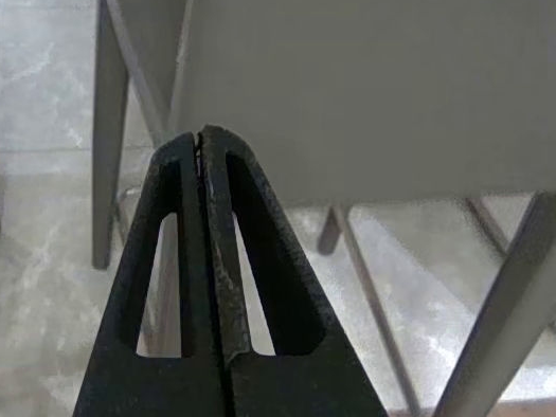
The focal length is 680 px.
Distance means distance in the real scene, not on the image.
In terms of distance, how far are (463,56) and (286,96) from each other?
110 millimetres

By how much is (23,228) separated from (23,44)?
624mm

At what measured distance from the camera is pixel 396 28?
0.41m

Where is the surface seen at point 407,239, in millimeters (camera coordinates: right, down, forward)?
(223, 54, 1309)

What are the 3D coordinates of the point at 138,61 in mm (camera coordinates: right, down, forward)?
(-114, -120, 546)

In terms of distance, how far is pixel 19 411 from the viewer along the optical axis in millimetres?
905

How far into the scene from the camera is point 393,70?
432 mm

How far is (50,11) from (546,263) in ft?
4.71

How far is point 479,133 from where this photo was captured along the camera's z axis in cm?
49.4

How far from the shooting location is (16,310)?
40.11 inches

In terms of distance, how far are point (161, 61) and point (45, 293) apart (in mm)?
636

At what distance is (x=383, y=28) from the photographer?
0.41 metres

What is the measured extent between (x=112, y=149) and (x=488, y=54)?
1.947 feet

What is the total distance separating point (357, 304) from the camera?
1.18 m

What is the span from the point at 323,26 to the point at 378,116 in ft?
0.28

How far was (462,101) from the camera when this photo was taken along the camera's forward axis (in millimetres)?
467

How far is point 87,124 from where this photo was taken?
1.38 metres

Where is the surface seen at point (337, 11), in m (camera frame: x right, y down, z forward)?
(0.031, -0.110, 0.389)
